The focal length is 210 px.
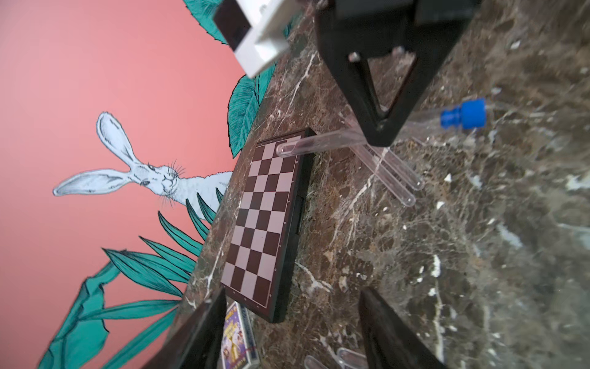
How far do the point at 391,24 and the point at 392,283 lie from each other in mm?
222

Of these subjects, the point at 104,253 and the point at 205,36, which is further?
the point at 205,36

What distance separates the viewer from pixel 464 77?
243 mm

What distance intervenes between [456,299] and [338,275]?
0.119 meters

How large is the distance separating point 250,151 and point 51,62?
0.374m

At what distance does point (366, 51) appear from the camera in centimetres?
10.5

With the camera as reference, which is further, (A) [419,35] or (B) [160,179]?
(B) [160,179]

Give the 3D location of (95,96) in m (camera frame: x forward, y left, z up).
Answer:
(0.393, 0.371, 0.148)

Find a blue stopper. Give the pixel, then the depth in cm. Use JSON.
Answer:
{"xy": [464, 114], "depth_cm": 12.0}

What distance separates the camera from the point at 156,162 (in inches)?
18.51

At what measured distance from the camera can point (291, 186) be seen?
13.10 inches

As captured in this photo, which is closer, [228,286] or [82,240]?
[228,286]

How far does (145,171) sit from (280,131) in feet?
1.019

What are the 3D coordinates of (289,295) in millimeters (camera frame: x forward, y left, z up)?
(302, 1, -159)

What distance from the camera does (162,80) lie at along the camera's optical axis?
458 mm

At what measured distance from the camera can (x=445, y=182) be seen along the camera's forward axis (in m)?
0.220

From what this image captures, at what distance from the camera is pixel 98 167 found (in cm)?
40.8

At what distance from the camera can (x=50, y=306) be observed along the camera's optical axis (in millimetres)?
386
